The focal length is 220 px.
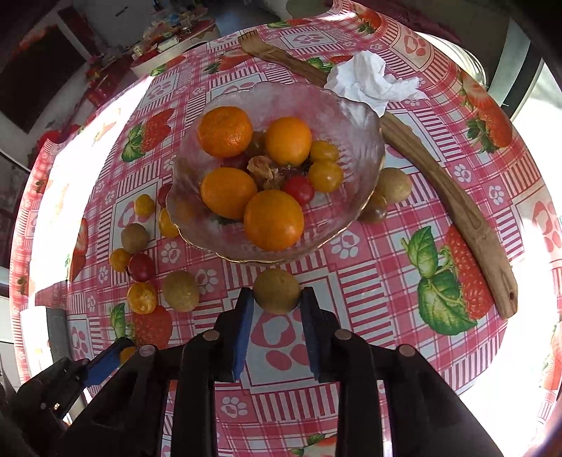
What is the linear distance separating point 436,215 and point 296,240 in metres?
0.106

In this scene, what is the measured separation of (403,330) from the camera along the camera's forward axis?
11.0cm

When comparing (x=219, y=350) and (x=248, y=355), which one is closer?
(x=219, y=350)

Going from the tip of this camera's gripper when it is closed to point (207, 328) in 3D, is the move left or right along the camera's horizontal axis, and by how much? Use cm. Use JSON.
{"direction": "left", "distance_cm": 4.7}

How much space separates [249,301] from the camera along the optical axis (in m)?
0.108

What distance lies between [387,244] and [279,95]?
0.411 feet

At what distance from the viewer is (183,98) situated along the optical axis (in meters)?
0.223

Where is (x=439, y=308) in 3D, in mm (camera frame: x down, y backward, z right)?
(45, -107, 108)

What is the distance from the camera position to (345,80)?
0.460ft

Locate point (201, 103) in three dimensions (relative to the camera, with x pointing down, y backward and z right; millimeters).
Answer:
(-161, -209, -88)

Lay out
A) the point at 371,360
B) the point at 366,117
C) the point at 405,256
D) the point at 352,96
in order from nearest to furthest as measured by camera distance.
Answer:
the point at 371,360 → the point at 366,117 → the point at 405,256 → the point at 352,96

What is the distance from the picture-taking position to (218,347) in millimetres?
72

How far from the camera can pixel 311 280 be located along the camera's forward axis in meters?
0.131

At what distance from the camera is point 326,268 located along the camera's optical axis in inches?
5.17

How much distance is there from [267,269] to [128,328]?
0.141 metres

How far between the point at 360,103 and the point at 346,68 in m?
0.078

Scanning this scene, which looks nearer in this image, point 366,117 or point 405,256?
point 366,117

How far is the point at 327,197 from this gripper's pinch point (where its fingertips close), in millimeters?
74

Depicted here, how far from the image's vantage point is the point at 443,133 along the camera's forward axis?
0.138 meters

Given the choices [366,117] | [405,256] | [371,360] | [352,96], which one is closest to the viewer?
[371,360]

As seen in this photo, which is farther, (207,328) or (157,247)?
(157,247)

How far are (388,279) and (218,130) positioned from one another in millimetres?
139

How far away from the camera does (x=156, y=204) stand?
0.174m

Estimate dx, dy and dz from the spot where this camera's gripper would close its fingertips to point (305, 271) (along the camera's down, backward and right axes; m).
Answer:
(-0.017, -0.004, 0.018)

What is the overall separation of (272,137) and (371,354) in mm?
130

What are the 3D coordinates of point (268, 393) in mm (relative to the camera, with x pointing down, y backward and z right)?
(99, -115, -5)

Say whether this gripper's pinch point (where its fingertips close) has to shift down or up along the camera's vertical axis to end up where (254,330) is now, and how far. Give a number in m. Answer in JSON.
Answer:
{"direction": "down", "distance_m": 0.021}
